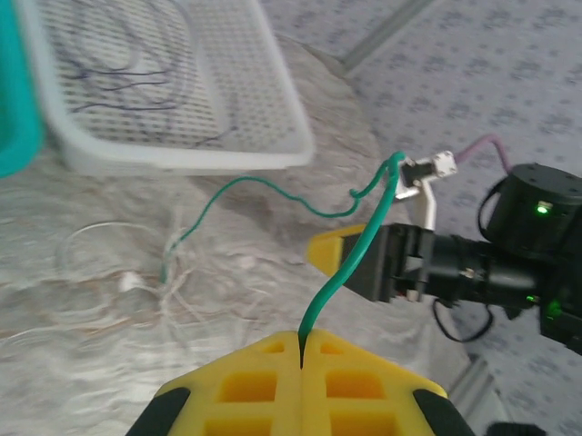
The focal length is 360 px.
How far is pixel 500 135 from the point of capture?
68.3cm

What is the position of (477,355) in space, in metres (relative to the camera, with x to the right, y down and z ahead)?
(0.380, 0.286, 0.737)

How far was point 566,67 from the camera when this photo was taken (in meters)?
0.609

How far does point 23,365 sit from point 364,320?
398 millimetres

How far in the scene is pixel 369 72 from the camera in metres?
0.855

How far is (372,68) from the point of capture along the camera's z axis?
84.8 centimetres

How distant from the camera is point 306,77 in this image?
0.685m

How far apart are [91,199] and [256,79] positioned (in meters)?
0.239

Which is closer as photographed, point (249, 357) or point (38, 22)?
point (249, 357)

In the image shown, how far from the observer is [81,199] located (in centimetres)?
31.4

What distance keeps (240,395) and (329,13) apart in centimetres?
78.4

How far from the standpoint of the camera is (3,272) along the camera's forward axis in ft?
0.841

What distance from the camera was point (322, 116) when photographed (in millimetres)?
666

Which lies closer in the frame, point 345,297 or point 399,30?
point 345,297

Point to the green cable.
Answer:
[366, 238]

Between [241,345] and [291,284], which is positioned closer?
[241,345]

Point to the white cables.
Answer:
(166, 301)

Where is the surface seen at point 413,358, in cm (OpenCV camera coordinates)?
(18.7, 22.2, 56.2)

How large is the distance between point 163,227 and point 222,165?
4.12 inches
